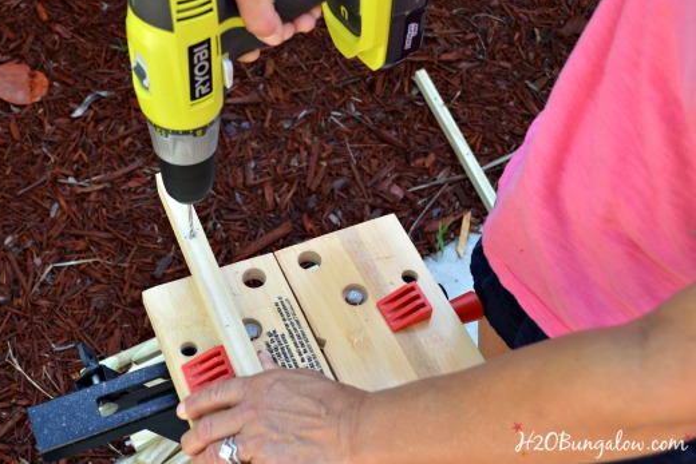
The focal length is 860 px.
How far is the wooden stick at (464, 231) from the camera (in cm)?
292.4
